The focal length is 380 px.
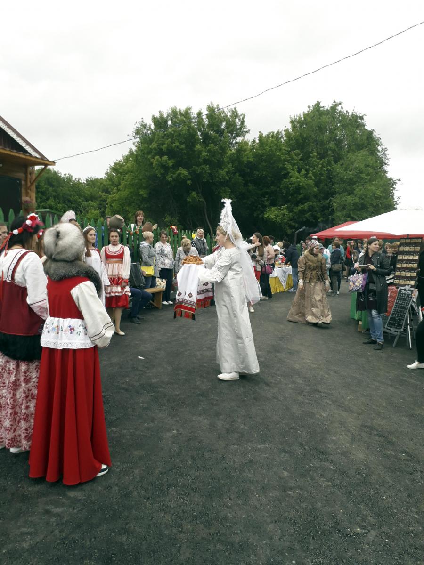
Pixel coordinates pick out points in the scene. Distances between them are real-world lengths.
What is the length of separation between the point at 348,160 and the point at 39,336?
3544cm

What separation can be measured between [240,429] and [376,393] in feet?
6.94

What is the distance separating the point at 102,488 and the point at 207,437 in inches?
42.6

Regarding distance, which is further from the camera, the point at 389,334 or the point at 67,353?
the point at 389,334

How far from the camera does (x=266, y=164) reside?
1404 inches

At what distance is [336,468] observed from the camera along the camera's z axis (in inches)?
122

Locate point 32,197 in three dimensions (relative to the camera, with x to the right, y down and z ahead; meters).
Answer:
(-7.23, -3.41, 15.32)

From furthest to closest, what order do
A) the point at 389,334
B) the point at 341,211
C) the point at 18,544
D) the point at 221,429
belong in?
the point at 341,211 > the point at 389,334 > the point at 221,429 > the point at 18,544

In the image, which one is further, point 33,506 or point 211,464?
point 211,464

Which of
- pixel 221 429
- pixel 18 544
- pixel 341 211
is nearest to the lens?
pixel 18 544

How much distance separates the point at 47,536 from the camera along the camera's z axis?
2.28 meters

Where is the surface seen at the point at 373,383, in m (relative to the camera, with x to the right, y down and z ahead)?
(2.19, 1.38, 5.14)

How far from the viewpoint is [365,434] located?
372 cm

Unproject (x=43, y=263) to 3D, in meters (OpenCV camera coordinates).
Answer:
(-1.59, -0.18, 3.58)

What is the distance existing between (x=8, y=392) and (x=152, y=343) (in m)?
3.59

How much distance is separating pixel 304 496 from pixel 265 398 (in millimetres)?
1769

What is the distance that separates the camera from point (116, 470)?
9.77 ft

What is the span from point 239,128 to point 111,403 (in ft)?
113

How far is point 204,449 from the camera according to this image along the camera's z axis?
10.9ft

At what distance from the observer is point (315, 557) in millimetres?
2182

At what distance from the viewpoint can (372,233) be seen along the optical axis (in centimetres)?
710

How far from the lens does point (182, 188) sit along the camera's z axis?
109 ft

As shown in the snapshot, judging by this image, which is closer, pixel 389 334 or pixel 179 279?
pixel 179 279
